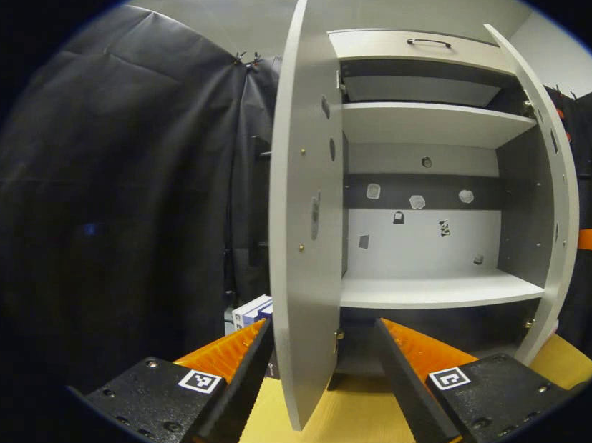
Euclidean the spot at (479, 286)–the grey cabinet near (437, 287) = 109 millimeters.
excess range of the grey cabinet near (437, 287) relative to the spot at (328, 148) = 139 millimeters.
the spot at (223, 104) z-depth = 714 millimeters.
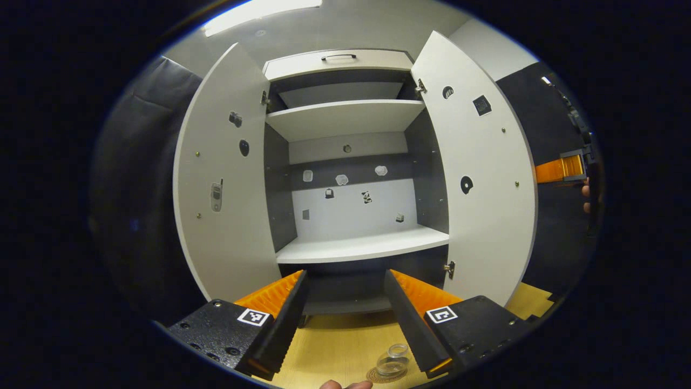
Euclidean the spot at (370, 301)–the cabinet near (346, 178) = 499 millimeters.
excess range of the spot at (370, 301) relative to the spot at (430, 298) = 345 millimeters.
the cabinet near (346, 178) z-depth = 660 millimeters.
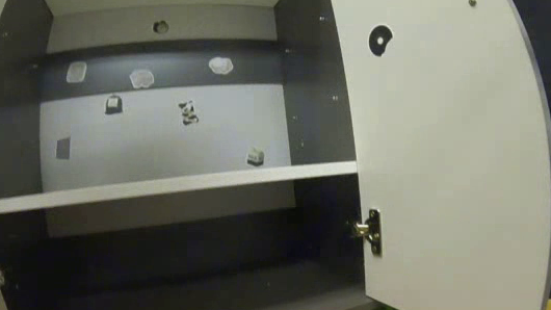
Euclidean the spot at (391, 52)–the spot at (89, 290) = 621 millimeters.
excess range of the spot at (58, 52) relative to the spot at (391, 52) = 204 millimeters.
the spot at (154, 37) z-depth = 616 millimeters.
